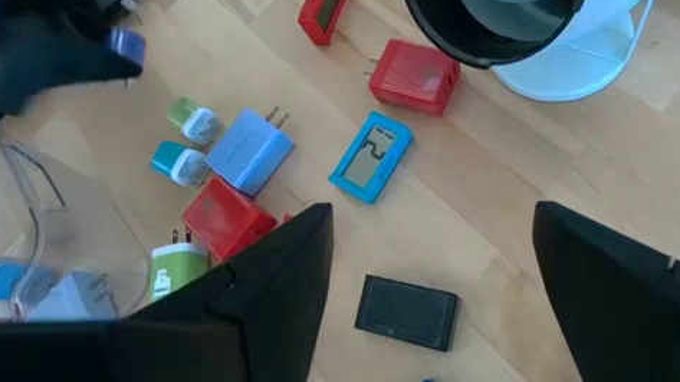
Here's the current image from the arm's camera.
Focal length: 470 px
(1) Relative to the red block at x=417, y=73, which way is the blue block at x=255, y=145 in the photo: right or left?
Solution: left
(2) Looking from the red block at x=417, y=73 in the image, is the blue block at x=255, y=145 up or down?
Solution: down
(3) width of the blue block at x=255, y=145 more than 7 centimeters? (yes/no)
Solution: No
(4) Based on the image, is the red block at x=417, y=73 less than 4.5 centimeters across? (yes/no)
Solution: No
